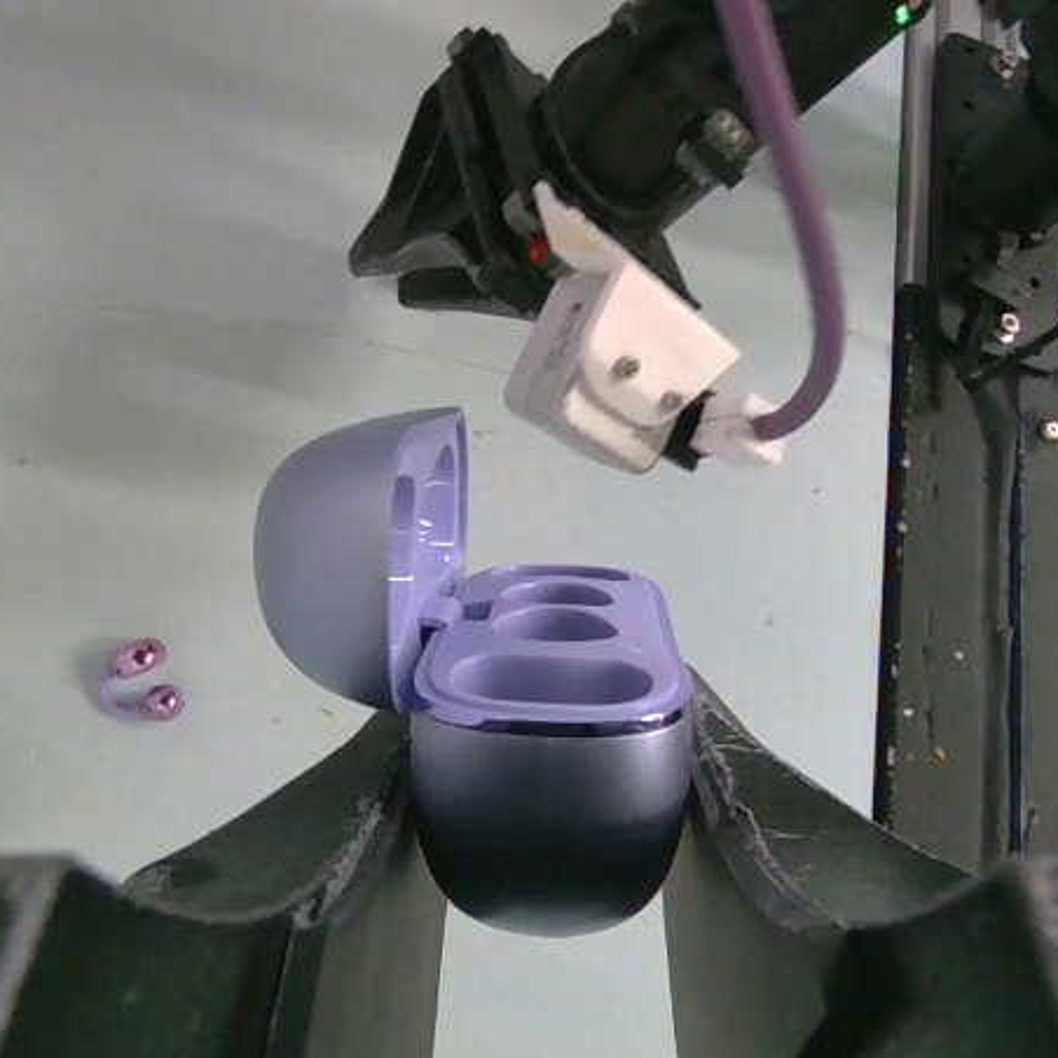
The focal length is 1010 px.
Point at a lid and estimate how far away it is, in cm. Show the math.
Position in the image: (363, 513)
Edge pixels: (360, 422), (360, 703)
Apparent size = 703 - 422 = 281 px
Physical size: about 2.6 cm
Depth = focal length * physical size / apparent size = 1010 * 2.6 / 281 = 9.3 cm
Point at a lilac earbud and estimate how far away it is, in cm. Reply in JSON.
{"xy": [141, 654], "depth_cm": 34.1}
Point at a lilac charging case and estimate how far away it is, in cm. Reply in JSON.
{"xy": [520, 656], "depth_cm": 10.1}
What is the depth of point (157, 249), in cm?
39.7
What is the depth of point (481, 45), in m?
0.314
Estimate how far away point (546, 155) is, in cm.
29.3
